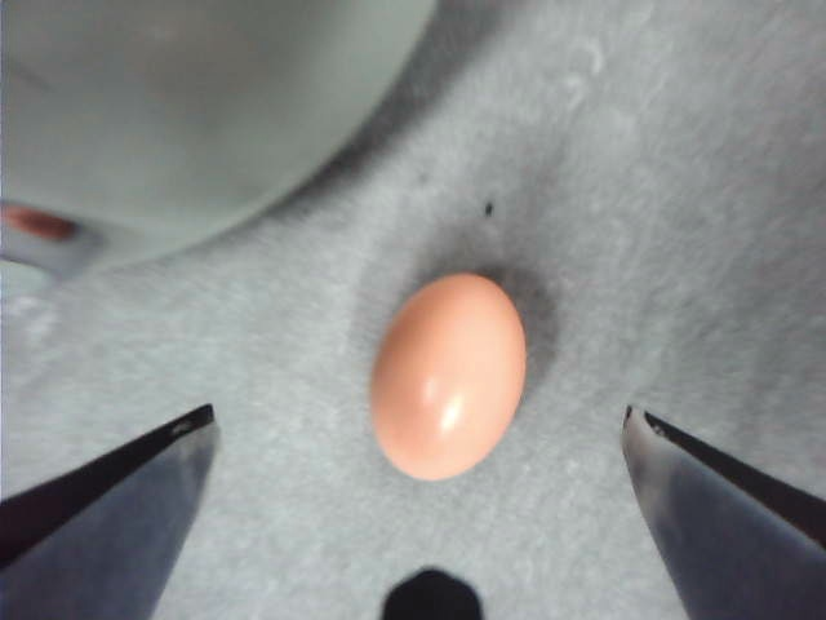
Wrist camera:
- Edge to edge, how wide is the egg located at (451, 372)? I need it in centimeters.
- My estimate is 4.4 cm.
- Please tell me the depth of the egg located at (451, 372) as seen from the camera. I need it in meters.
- Its depth is about 0.159 m.
